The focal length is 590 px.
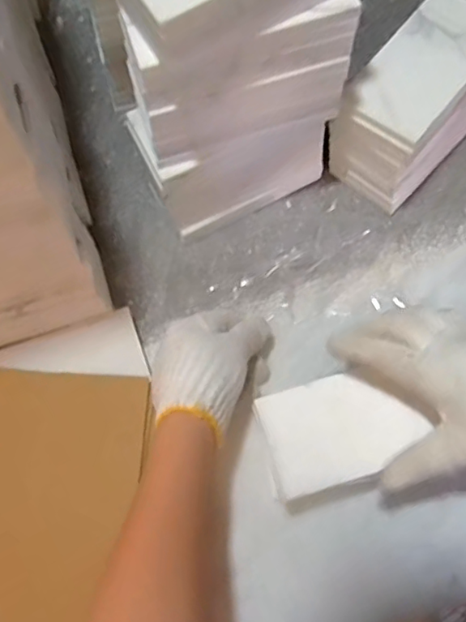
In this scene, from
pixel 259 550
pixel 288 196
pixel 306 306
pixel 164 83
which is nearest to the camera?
pixel 164 83

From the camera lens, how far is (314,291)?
530mm

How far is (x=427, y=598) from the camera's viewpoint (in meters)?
0.430

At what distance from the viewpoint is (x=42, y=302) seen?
1.507 ft

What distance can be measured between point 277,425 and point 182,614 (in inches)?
5.89

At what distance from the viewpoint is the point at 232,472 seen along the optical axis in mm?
461

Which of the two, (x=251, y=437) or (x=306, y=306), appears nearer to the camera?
(x=251, y=437)

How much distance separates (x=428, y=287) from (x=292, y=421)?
7.84 inches

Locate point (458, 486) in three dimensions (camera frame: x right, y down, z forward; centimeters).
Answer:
(18.0, 14.1, 46.6)

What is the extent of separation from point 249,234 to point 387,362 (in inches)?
8.61

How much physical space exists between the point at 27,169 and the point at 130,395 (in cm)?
20.4

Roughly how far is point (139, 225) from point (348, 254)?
0.201 metres

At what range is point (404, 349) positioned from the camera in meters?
0.391

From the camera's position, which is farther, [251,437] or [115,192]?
[115,192]

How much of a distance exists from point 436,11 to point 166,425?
426 mm

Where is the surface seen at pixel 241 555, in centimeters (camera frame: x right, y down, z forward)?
(0.6, 18.8, 44.3)

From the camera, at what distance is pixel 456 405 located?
0.375m

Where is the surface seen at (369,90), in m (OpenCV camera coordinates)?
(0.112, -0.182, 0.493)

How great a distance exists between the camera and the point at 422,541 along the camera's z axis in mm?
447

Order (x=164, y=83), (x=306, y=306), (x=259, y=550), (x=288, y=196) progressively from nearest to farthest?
(x=164, y=83)
(x=259, y=550)
(x=306, y=306)
(x=288, y=196)

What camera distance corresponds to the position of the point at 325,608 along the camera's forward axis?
0.432 metres

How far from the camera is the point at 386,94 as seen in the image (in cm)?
49.1
